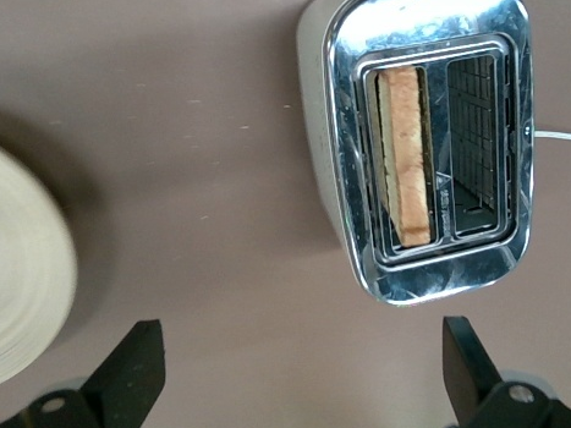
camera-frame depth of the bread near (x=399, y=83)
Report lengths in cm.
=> roughly 32.0 cm
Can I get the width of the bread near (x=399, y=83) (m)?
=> roughly 0.028 m
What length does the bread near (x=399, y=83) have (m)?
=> roughly 0.123 m
